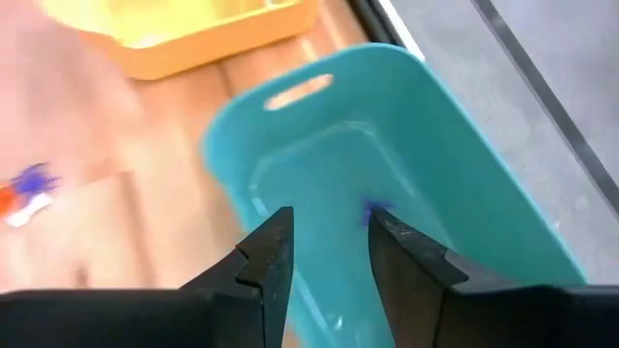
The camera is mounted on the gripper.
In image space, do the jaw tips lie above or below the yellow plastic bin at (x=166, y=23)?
below
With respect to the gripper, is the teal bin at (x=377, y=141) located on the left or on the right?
right
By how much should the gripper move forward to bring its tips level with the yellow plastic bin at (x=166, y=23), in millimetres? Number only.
211
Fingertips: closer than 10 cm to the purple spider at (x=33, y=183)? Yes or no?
no
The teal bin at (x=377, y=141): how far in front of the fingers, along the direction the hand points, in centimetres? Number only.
15.1
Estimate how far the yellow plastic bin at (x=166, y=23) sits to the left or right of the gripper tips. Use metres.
left 0.136
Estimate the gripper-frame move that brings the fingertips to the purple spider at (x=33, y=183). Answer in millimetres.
left 213; down 32; forward 116
